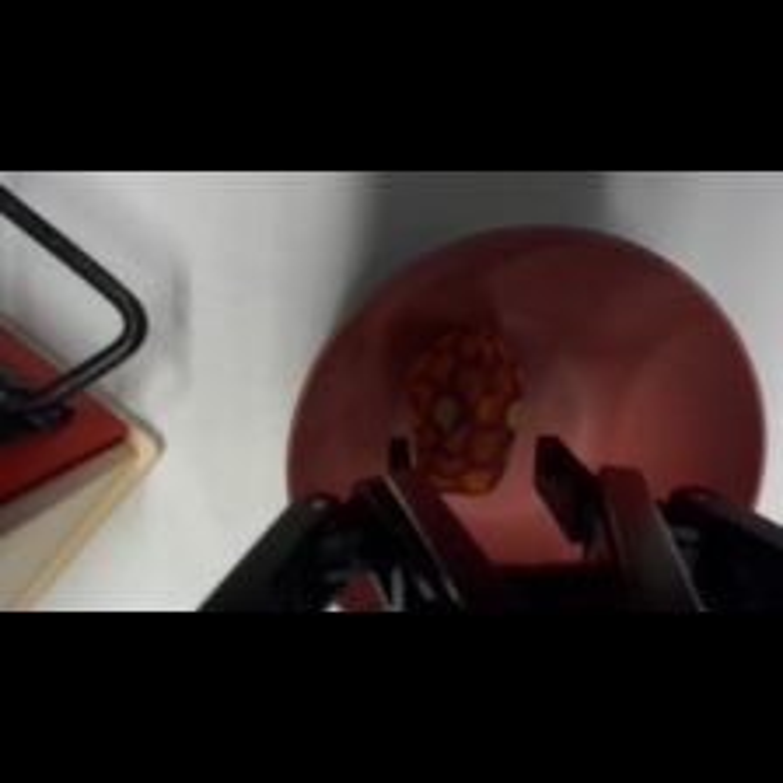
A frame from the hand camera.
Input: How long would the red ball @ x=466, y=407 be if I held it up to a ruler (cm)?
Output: 6.2 centimetres.
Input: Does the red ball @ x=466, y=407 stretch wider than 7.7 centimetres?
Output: no
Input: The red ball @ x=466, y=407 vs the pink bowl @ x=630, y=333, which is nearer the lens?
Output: The red ball, it seems.
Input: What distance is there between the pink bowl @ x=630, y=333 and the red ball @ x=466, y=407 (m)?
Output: Looks like 0.085 metres.
